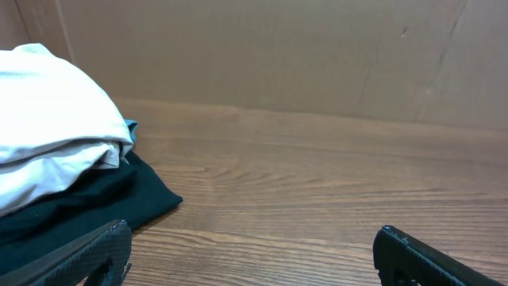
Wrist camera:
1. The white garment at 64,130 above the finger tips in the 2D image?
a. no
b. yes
b
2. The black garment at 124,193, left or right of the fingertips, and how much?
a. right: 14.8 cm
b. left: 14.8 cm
b
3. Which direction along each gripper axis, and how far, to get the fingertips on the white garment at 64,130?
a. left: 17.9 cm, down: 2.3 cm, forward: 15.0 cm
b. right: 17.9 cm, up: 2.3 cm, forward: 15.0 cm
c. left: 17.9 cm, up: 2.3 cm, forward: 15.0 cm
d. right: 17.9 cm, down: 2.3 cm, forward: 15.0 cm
a
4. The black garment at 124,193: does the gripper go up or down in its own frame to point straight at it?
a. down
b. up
a
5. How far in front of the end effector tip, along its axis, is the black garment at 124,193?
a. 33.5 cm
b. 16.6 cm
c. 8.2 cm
b
